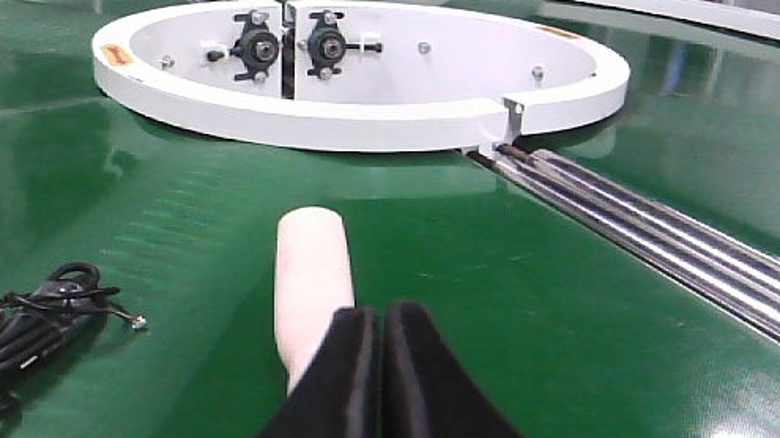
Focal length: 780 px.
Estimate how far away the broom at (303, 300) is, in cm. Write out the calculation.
Physical size ≈ 3.8 cm
Edge pixels: (274, 300), (353, 300)
Size in pixels = 353 − 274 = 79 px
Depth = focal length × physical size ÷ size in pixels = 780 × 3.8 ÷ 79 = 37.5 cm
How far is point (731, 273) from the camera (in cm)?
54.5
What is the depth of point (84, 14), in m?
1.18
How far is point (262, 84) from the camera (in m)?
1.18
